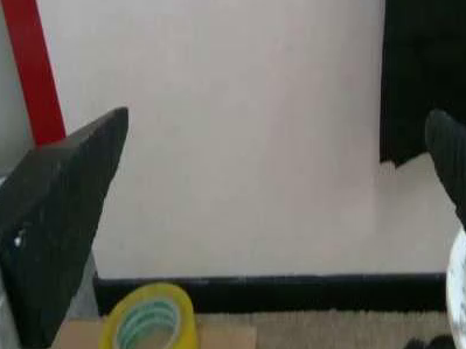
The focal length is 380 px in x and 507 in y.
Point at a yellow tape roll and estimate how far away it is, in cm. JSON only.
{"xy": [150, 328], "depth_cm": 51.8}
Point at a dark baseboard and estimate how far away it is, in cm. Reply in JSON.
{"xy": [373, 293], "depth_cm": 56.5}
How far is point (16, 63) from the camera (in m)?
0.727
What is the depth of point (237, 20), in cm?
48.4
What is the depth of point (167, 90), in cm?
52.4
